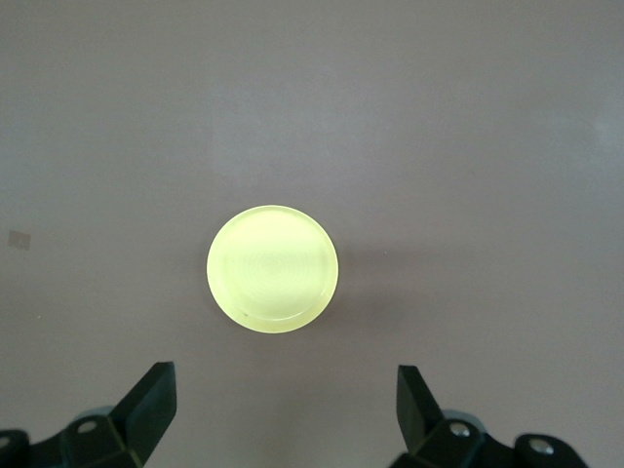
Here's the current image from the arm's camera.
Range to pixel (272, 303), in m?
about 0.556 meters
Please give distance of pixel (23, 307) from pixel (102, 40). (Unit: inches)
about 15.7 inches
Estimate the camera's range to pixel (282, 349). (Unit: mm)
about 568 millimeters
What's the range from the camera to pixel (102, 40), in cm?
about 50.6 centimeters
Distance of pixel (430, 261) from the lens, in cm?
about 55.5 centimeters
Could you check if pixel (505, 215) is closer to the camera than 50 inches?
yes
